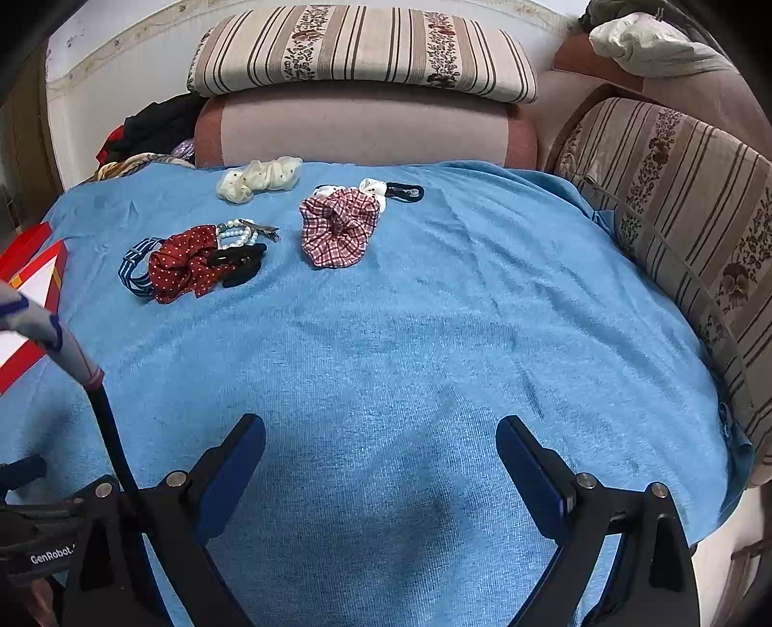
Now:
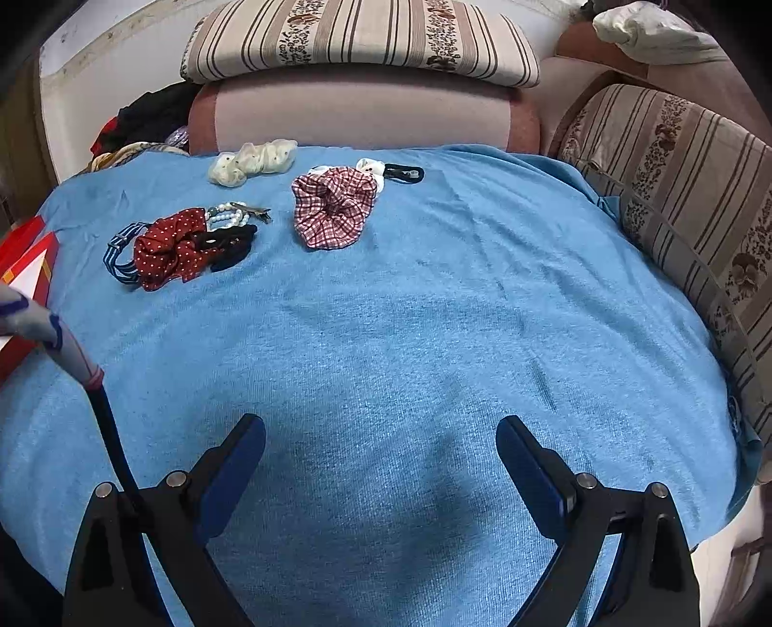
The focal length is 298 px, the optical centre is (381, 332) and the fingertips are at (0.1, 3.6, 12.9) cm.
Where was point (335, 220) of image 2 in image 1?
[340, 240]
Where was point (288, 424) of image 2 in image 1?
[301, 430]
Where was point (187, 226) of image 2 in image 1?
[200, 242]
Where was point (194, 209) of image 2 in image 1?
[205, 226]
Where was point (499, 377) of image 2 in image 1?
[491, 389]
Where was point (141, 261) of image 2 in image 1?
[155, 276]
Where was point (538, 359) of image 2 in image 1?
[528, 371]
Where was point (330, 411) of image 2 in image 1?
[338, 418]
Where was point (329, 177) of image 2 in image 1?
[335, 200]
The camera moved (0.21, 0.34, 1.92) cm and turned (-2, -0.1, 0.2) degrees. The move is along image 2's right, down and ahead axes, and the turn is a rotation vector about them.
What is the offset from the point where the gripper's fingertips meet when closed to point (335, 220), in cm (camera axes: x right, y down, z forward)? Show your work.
Same point in image 1: (340, 240)
Lens distortion: small
Corrected for the turn = (340, 240) rotated by (2, 0.1, -0.2) degrees = (340, 229)
Disparity in y = 229 - 220 = 9 px, too small to triangulate
Estimated depth ≈ 25.3 cm
Right of the camera ≈ -4.2 cm
Down from the camera ≈ -10.2 cm
Offset = (right, down, depth) - fingertips = (-4.2, -10.2, 25.3) - (0.1, 3.6, 12.9) = (-4.3, -13.8, 12.4) cm
Would the fingertips close on that exact spot? no
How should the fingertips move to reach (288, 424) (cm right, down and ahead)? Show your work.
Same point in image 1: (301, 430)
Lens distortion: small
Corrected for the turn = (301, 430) rotated by (2, 0.1, -0.2) degrees = (303, 419)
Disparity in x = 303 - 288 = 15 px
Pixels from centre = 303 - 381 = -78 px
Depth = (focal length · move right - pixels from centre · move ahead) / disparity = (298 · 0.21 - (-78) · 1.92) / 15 = (62.58 - (-149.76)) / 15 = 212.34 / 15 = 14.2 cm
Right of the camera ≈ -4.7 cm
Down from the camera ≈ 4.7 cm
Offset = (right, down, depth) - fingertips = (-4.7, 4.7, 14.2) - (0.1, 3.6, 12.9) = (-4.8, 1.1, 1.3) cm
Would the fingertips close on that exact spot? maybe
